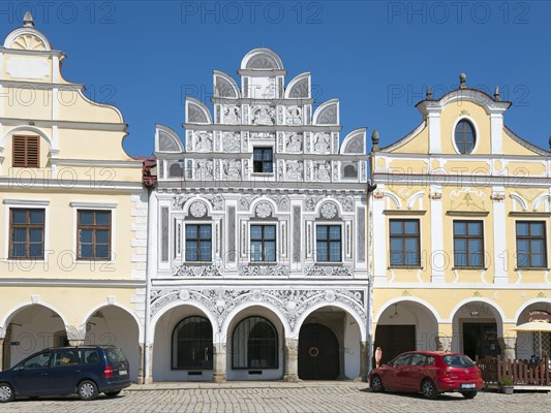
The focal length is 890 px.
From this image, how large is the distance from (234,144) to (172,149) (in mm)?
2295

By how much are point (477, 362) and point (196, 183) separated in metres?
11.7

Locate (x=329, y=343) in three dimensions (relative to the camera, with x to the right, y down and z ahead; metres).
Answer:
(2.10, 5.34, 34.61)

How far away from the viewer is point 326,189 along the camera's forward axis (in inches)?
1293

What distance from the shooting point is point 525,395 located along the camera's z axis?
1090 inches

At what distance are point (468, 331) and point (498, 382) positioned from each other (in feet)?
21.1

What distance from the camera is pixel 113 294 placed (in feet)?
104

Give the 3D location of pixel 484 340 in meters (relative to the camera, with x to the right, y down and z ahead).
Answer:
(8.24, 5.29, 35.00)

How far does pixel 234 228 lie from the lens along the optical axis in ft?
107

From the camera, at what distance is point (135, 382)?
31.8 meters

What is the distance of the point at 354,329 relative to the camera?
33.8 m

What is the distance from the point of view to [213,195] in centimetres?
3267

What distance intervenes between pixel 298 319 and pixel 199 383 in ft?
13.9

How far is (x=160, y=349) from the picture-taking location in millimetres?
33283

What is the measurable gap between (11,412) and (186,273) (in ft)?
34.7

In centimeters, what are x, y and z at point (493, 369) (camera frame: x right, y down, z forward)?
(718, 536, 2920)

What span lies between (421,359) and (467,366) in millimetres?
1406

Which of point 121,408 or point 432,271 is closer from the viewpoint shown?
point 121,408

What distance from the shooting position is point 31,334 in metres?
33.1

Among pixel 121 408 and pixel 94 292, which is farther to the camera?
pixel 94 292

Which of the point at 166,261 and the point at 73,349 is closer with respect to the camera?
the point at 73,349
